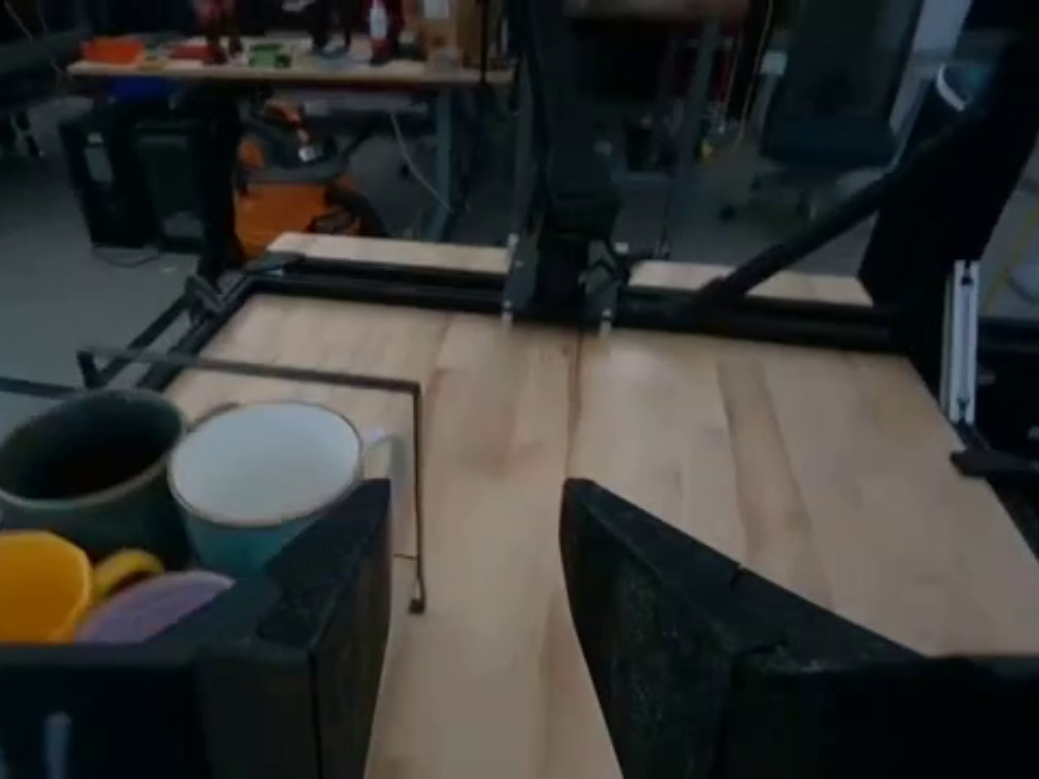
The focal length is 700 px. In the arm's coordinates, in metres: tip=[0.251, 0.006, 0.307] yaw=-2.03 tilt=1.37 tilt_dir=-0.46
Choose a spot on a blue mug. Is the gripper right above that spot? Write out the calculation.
Blue mug: at (269, 457)
Going straight down, the gripper lands: below the picture
Offset right in the picture: about -0.092 m
Offset up in the picture: about 0.213 m
Picture right, in the arm's axes = (cos(yaw), sin(yaw)) = (cos(-2.03), sin(-2.03)) = (-0.443, -0.896)
Picture up, in the arm's axes = (-sin(yaw), cos(yaw)) = (0.896, -0.443)
Move = offset right * picture right + offset up * picture up = -0.092 * (-0.443, -0.896) + 0.213 * (0.896, -0.443) = (0.232, -0.012) m
New position = tip + move = (0.251, 0.006) + (0.232, -0.012) = (0.483, -0.006) m
Length of the move = sqrt(0.232^2 + (-0.012)^2) = 0.232 m
Lined up (within 0.02 m)? 0.232 >= 0.02, so no
